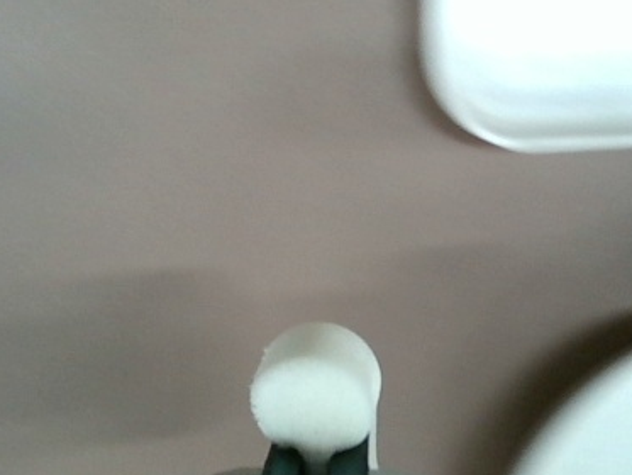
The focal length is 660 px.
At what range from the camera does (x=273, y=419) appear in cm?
13.3

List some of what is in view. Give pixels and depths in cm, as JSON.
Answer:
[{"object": "bun", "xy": [316, 389], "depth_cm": 12.9}]

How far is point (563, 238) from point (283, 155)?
107 millimetres

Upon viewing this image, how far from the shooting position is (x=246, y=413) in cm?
24.1

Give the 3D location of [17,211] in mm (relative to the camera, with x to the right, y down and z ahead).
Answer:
(-95, -8, 216)

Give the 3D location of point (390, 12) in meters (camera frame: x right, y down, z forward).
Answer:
(0.024, -0.073, 0.211)

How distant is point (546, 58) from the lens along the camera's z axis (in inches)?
8.38

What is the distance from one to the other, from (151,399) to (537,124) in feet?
0.540

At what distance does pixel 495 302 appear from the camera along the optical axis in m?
0.240

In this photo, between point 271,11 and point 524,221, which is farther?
point 524,221

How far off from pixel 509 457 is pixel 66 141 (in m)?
0.199

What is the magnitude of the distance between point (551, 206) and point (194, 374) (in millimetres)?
141

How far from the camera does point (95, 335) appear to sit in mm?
229

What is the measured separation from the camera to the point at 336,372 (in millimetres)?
127

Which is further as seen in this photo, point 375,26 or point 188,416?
point 188,416

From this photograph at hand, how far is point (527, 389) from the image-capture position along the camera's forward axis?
250 mm

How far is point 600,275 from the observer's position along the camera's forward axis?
0.790 feet
